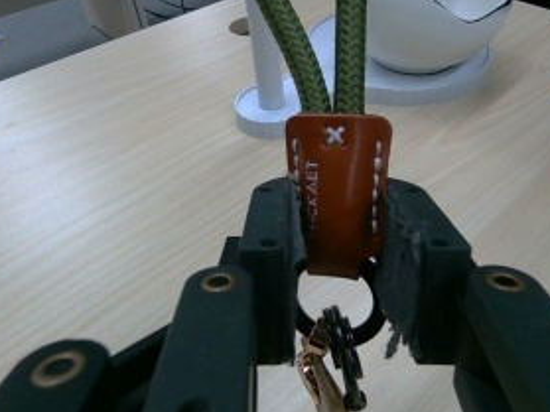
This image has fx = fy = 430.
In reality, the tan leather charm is 1.8 cm wide.
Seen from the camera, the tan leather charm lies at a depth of 8.9 cm.
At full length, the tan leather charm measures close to 3.5 cm.
